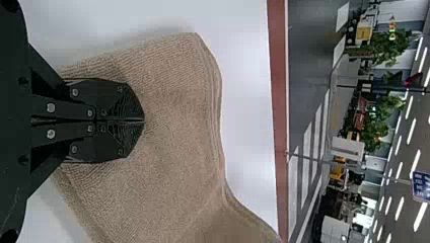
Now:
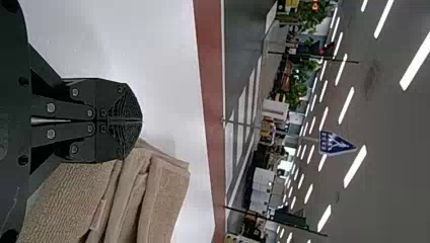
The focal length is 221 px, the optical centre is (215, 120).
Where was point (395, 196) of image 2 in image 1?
out of view
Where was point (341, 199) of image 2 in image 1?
out of view
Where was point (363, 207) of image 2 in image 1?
out of view
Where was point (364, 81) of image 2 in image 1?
out of view
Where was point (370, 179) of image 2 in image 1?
out of view
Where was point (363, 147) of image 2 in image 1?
out of view
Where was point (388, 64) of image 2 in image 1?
out of view
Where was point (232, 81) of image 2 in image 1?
[297, 113]
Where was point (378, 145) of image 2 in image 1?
out of view
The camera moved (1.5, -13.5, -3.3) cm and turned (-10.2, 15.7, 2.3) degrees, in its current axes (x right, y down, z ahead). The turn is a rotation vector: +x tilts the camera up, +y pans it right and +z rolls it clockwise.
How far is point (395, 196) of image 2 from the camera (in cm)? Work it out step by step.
Same point in image 1: out of view, so can't triangulate
Depth by eye ≈ 322.5 cm
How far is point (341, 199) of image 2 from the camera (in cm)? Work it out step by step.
Same point in image 1: out of view, so can't triangulate
Depth by eye ≈ 534.8 cm
